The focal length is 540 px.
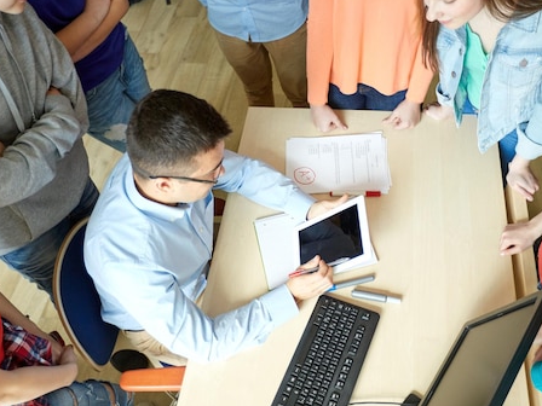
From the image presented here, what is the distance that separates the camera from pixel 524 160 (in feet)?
4.81

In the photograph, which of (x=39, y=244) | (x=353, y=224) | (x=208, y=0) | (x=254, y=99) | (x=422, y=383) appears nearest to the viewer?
(x=422, y=383)

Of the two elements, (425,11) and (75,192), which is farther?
(75,192)

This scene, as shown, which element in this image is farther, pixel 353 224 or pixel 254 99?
pixel 254 99

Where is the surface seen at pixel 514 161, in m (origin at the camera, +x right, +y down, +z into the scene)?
(0.70, -0.12, 1.49)

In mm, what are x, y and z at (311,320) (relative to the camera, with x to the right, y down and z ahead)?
(100, 287, 1308)

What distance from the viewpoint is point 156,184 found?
127cm

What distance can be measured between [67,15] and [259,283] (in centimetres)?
100

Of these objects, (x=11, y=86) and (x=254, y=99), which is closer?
(x=11, y=86)

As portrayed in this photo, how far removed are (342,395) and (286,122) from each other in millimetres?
882

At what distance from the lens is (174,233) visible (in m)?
1.39

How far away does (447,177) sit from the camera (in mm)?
1524

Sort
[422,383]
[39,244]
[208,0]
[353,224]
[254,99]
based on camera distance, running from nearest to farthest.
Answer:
[422,383]
[353,224]
[39,244]
[208,0]
[254,99]

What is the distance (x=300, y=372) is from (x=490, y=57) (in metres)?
0.92

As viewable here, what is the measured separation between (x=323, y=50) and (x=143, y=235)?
76 cm

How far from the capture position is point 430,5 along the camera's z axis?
48.8 inches

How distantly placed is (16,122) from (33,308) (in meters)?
1.23

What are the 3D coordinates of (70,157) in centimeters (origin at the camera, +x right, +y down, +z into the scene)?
(-59, -14, 163)

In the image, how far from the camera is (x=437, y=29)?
4.72ft

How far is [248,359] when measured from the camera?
1.29 metres

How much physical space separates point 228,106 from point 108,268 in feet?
6.04

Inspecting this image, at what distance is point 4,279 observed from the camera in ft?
8.18

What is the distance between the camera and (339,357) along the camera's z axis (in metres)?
1.25
